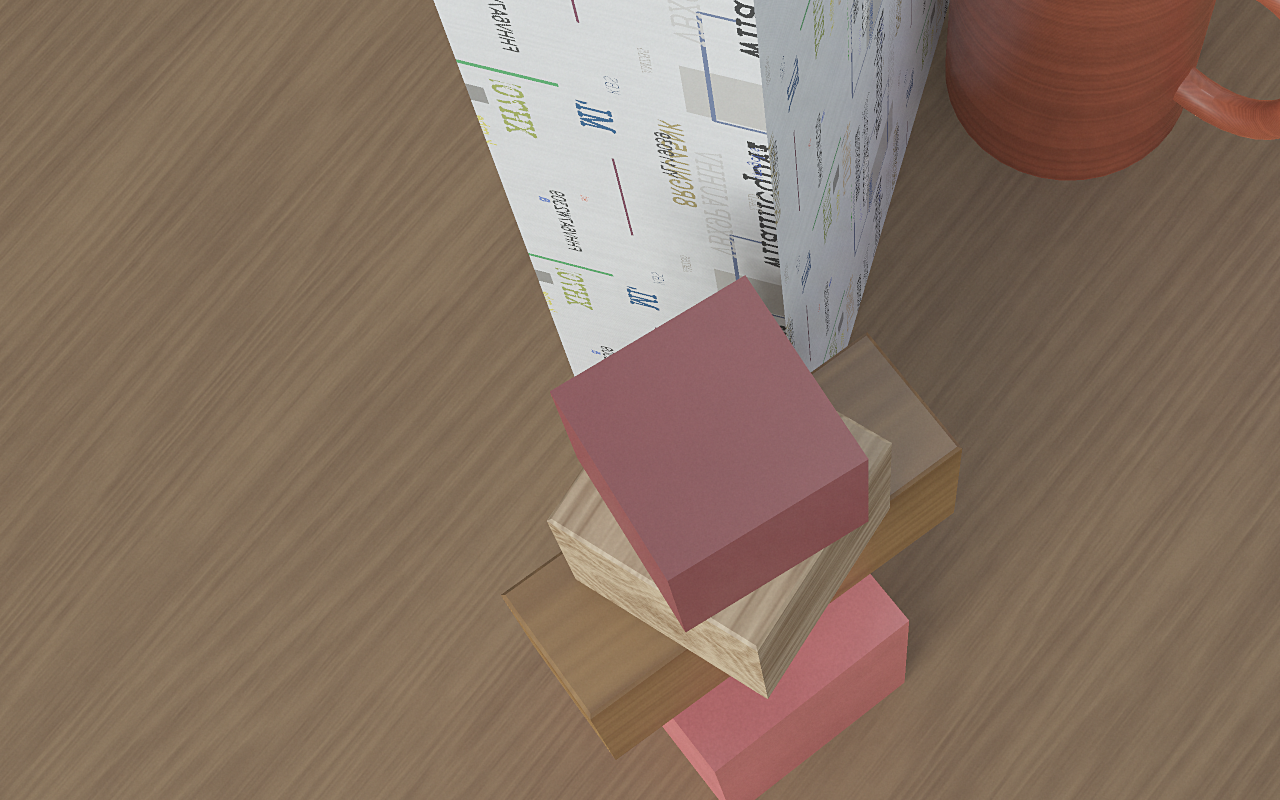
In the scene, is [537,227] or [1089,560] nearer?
[537,227]

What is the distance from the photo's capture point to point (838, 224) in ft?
1.699

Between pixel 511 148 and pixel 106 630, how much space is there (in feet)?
0.778

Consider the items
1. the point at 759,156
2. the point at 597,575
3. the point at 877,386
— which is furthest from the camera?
the point at 877,386

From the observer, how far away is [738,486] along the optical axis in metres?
0.384

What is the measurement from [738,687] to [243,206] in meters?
0.218

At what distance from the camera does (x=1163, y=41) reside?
54.9 centimetres

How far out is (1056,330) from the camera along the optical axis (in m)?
0.604

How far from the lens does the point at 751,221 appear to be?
0.425 m

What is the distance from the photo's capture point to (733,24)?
0.351m

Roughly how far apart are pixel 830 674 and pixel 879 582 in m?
0.081

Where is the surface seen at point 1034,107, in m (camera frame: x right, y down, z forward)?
(0.100, -0.074, 0.581)

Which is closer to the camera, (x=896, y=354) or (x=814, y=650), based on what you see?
(x=814, y=650)

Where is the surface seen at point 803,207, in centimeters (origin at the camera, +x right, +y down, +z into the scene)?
(3.2, -3.8, 45.3)

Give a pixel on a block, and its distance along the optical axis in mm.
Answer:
(716, 452), 386 mm

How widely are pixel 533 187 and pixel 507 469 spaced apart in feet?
0.575

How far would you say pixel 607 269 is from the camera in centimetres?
47.4

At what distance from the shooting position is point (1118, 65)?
553 mm
